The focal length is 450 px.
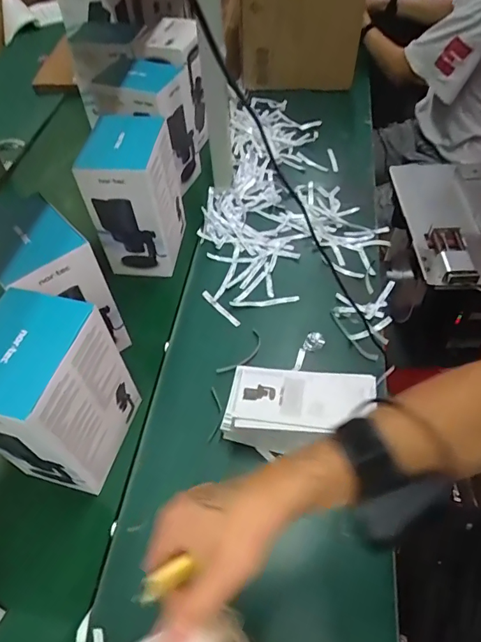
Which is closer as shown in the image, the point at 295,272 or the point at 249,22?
the point at 295,272

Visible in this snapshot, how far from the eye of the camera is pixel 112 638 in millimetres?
507

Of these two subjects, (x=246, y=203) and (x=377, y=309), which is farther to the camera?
(x=246, y=203)

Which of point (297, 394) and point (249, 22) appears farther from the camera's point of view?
point (249, 22)

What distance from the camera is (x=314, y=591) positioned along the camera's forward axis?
0.519 meters

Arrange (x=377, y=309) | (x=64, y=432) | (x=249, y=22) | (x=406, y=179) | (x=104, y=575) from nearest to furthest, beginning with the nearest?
(x=64, y=432) → (x=104, y=575) → (x=377, y=309) → (x=406, y=179) → (x=249, y=22)

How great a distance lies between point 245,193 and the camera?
93.5 cm

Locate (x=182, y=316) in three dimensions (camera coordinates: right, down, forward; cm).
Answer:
(-10.0, -0.8, 76.7)

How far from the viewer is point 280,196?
0.931 m

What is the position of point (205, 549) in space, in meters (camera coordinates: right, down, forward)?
(-0.025, 0.158, 0.311)

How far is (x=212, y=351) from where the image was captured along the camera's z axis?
74.5 cm

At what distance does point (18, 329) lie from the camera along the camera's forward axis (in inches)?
18.98

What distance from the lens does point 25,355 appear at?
47.0 centimetres

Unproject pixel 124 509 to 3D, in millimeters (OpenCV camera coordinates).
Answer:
(-151, 246, 586)

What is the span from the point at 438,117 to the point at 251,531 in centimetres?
120.5

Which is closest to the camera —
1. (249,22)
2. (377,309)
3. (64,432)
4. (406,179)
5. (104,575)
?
(64,432)

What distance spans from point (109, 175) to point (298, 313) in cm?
37.1

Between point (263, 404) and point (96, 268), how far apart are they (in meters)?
0.287

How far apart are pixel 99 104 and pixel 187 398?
567 mm

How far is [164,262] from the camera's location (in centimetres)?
80.5

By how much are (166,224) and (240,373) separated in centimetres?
30.4

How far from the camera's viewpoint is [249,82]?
1208 millimetres

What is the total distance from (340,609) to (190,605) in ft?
0.980
